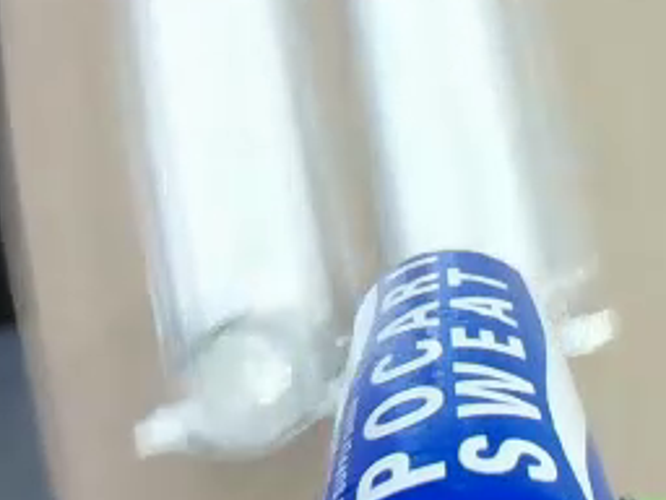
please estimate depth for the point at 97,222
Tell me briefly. Measured from the camera, the point at 97,222 is 49.4 centimetres away.
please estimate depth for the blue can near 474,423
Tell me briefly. Measured from the camera, the blue can near 474,423 is 13.5 centimetres away.
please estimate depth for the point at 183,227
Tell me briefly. Measured from the camera, the point at 183,227 is 49.0 centimetres away.
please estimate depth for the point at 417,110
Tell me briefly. Measured from the camera, the point at 417,110 is 49.9 centimetres away.
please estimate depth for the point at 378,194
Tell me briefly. Measured from the camera, the point at 378,194 is 49.7 centimetres away.
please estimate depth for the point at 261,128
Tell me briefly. Measured from the camera, the point at 261,128 is 49.6 centimetres away.
